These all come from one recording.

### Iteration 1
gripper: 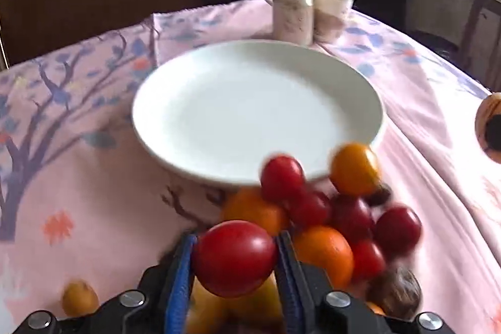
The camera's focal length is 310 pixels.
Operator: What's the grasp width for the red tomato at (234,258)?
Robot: 3.0 cm

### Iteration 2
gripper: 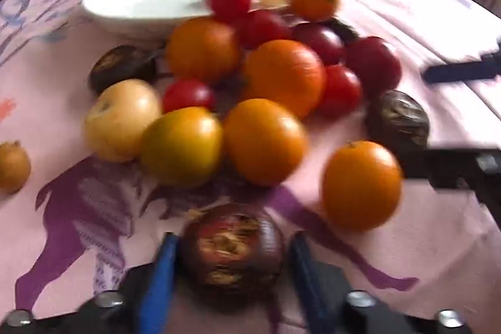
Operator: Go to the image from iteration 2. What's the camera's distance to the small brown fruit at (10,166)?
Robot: 13.6 cm
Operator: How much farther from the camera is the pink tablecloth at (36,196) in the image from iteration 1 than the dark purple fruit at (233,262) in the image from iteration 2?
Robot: 15.7 cm
